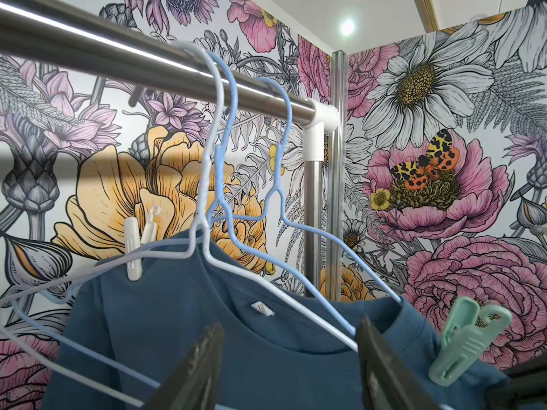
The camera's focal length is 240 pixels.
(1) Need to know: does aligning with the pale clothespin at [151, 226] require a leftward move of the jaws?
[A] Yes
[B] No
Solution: A
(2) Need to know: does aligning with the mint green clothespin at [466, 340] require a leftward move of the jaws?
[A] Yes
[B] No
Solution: B
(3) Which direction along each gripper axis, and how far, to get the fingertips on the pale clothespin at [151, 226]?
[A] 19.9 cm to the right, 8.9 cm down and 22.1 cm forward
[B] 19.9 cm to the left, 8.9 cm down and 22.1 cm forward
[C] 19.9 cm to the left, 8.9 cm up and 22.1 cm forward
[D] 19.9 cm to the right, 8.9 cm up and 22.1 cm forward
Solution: B
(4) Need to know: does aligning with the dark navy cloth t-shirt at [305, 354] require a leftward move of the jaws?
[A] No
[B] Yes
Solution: A
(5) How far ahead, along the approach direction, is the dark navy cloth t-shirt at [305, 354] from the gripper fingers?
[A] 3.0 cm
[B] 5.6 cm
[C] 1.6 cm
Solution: B
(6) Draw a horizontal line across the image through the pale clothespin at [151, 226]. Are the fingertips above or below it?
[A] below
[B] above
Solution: A
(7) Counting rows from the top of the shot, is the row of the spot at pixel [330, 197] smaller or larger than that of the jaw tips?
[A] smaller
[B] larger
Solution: A
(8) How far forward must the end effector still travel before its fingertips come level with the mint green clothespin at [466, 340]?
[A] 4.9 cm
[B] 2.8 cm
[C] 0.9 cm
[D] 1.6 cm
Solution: B
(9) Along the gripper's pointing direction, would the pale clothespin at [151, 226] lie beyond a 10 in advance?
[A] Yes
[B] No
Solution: B
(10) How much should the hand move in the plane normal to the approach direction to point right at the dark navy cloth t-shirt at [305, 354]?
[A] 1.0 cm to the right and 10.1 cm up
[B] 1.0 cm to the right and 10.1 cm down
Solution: B
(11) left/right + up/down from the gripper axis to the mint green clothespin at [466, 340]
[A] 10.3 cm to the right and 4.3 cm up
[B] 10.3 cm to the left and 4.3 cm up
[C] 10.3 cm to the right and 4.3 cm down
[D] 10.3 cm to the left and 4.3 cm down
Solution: C
